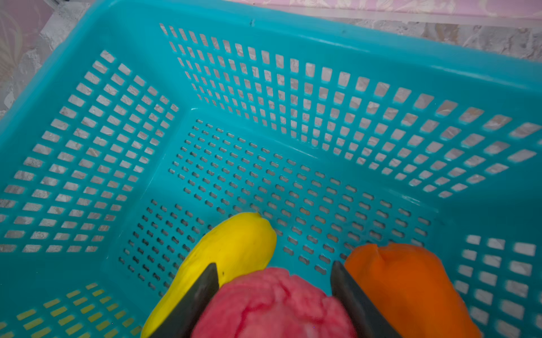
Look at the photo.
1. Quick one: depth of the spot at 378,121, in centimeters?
12.2
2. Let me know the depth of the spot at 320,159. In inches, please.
7.4
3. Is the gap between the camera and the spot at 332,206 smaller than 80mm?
no
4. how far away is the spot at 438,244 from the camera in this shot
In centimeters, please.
15.2
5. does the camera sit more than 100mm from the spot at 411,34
yes
